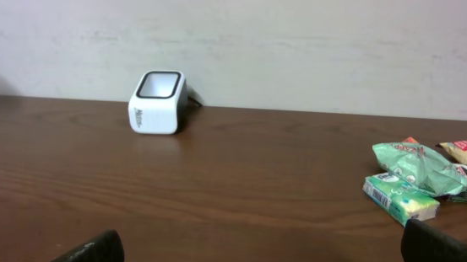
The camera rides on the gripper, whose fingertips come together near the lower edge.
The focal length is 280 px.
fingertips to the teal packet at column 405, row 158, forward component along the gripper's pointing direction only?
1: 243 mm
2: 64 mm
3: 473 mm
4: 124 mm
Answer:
1
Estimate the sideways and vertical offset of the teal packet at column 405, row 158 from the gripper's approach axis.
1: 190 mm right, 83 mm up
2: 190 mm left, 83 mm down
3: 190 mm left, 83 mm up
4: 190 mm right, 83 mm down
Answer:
4
